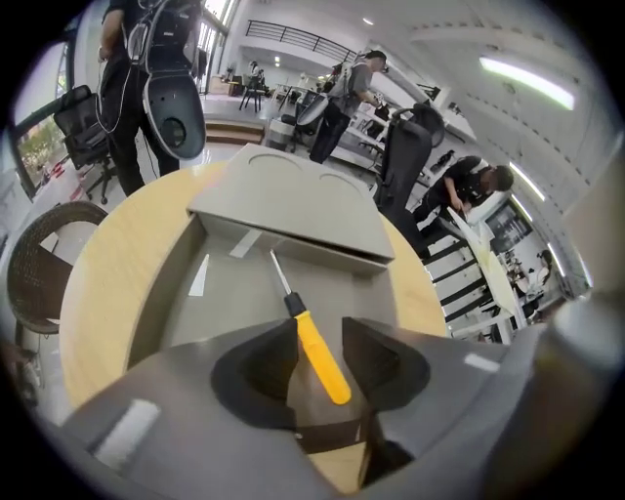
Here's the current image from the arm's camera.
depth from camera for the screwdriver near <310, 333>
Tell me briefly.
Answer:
5 in, roughly.
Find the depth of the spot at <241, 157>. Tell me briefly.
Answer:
Depth: 7 in.
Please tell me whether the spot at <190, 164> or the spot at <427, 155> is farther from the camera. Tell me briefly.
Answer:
I'd go with the spot at <190, 164>.
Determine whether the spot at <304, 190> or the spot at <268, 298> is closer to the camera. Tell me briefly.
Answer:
The spot at <268, 298> is nearer the lens.
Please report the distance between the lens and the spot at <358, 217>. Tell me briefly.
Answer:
It's roughly 8 in from the lens.
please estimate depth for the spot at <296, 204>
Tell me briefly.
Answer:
It's roughly 7 in from the lens.
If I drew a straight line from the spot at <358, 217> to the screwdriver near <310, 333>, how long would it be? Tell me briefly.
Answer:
Roughly 6 in in a straight line.
